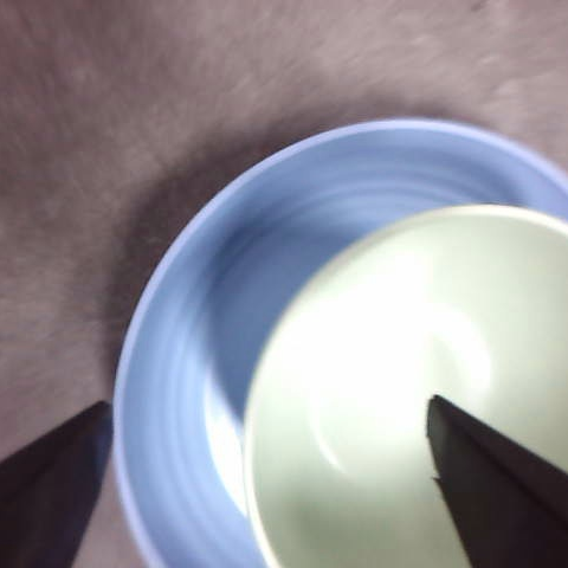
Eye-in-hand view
The arm's lateral step to align the jaws with the blue plate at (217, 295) is 2.0 centimetres to the left.
For the fingertips to be even with the blue plate, the arm must advance 7.0 centimetres.
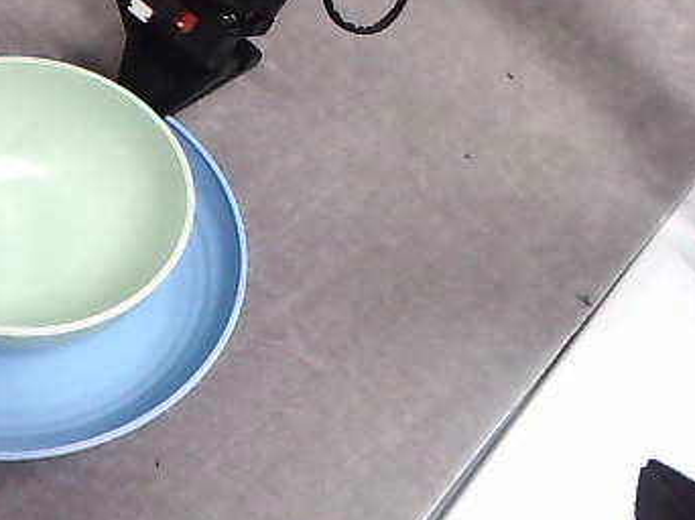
The arm's lateral step to align the jaws with the green bowl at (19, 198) is 13.0 centimetres to the left.
For the fingertips to be even with the green bowl, the arm must advance 30.6 centimetres.
